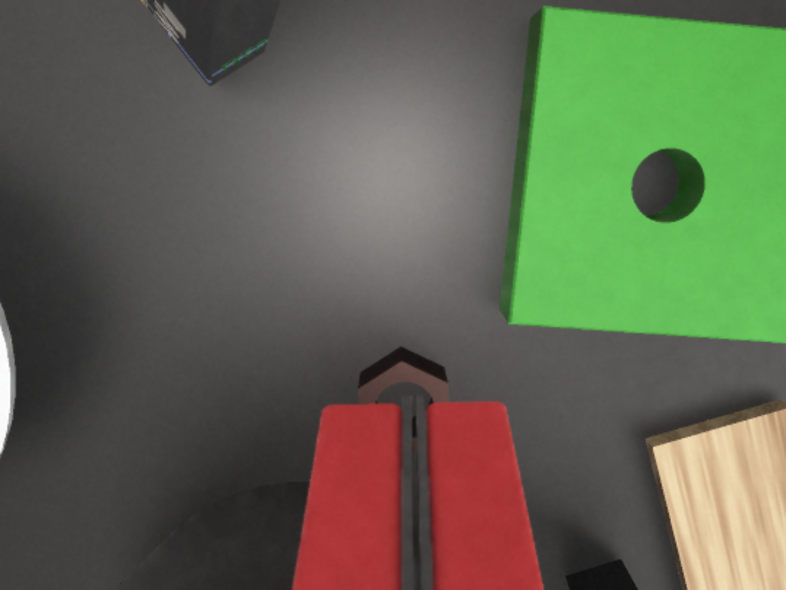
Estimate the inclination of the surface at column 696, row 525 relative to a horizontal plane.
0 degrees

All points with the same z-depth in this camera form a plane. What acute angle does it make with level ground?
14 degrees

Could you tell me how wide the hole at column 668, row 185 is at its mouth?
15 mm

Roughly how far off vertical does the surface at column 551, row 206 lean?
90 degrees

